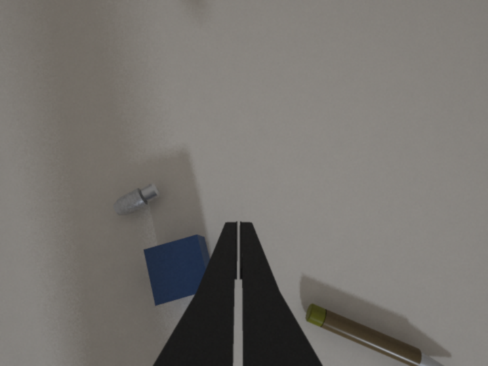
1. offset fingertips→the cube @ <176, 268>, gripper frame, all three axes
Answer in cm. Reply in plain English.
Travel 4.5 centimetres left, 5.9 centimetres down and 3.5 centimetres forward.
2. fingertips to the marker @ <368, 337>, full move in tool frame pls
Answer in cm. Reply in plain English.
9.7 centimetres right, 11.4 centimetres down and 2.0 centimetres forward, gripper frame.
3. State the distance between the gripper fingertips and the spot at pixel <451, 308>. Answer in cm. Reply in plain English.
20.6 centimetres, roughly.
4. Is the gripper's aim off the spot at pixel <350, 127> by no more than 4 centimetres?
No.
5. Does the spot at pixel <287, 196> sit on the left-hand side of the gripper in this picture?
No.
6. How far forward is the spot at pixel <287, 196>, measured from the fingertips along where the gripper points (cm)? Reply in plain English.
Roughly 10.1 centimetres.
